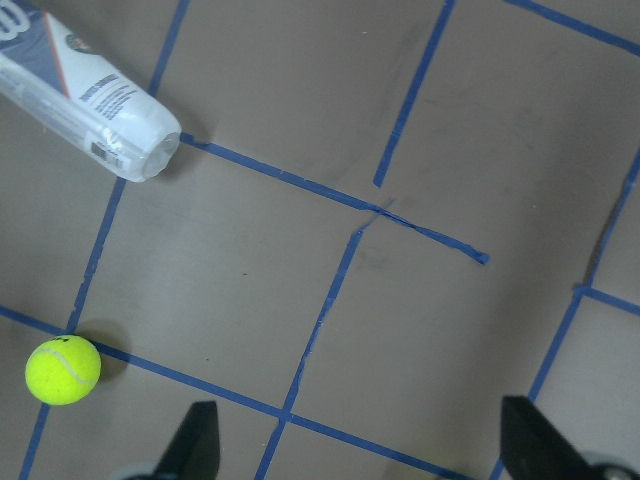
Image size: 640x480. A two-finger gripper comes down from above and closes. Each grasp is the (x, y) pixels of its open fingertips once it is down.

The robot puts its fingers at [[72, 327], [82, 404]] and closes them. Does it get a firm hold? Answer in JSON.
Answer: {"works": true}

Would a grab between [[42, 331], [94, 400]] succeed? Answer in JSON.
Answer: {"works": true}

